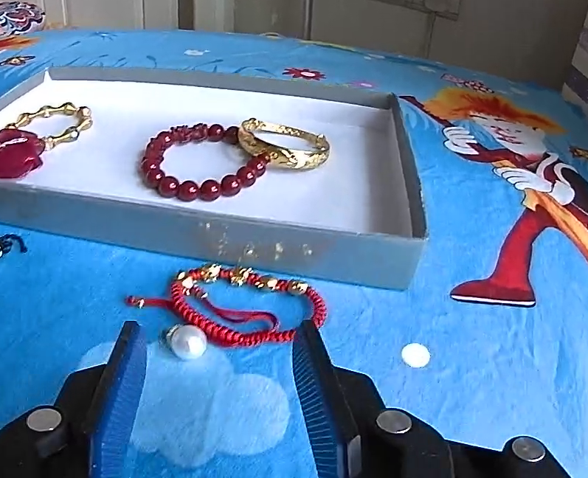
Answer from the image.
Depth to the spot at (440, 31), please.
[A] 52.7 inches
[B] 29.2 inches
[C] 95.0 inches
B
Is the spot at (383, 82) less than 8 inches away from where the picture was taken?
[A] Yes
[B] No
B
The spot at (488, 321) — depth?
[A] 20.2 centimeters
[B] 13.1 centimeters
A
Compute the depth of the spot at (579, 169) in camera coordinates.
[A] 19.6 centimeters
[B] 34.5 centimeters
B
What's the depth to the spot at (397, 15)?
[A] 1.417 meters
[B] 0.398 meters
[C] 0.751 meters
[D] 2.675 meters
C
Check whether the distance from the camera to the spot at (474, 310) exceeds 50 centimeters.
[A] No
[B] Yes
A
